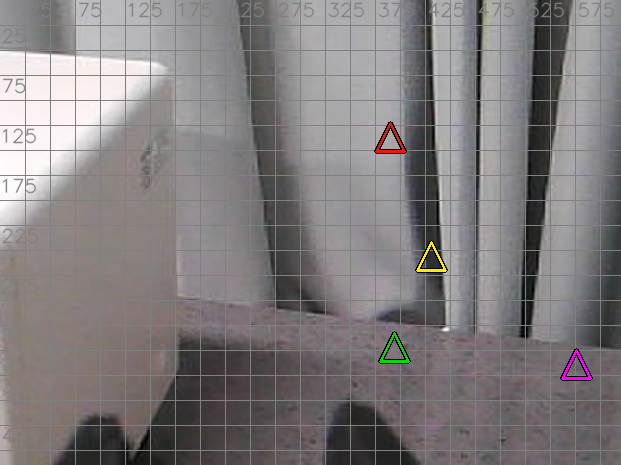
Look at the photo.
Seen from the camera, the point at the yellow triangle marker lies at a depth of 713 mm.
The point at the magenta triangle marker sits 653 mm from the camera.
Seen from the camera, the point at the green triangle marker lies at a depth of 665 mm.
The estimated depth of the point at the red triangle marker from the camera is 681 mm.
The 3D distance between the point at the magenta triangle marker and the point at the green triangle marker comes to 108 mm.
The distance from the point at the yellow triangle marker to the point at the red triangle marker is 88 mm.
